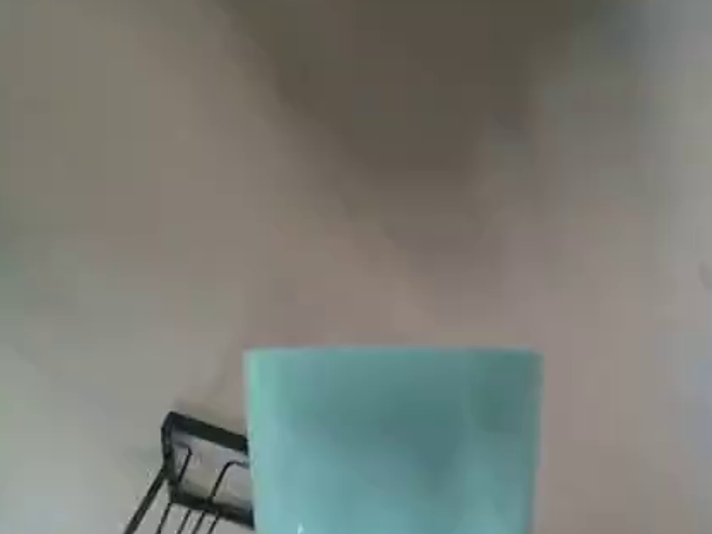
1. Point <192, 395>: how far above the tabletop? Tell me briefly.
Point <192, 395> is 0.0 cm above the tabletop.
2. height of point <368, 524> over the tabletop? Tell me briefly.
Measured up from the tabletop, point <368, 524> is at 19.7 cm.
